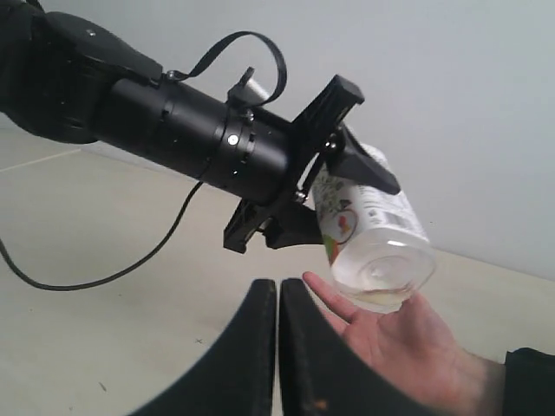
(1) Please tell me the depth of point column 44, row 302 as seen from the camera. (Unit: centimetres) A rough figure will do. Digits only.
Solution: 50
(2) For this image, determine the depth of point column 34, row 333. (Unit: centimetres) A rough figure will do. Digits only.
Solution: 46
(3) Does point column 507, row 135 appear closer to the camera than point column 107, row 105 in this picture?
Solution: No
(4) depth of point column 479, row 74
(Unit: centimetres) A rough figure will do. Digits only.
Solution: 58
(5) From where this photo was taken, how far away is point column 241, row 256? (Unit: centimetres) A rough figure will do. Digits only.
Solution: 62
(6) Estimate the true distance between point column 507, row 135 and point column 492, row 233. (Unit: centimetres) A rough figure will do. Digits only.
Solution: 15
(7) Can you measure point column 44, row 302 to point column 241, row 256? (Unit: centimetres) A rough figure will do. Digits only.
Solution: 25
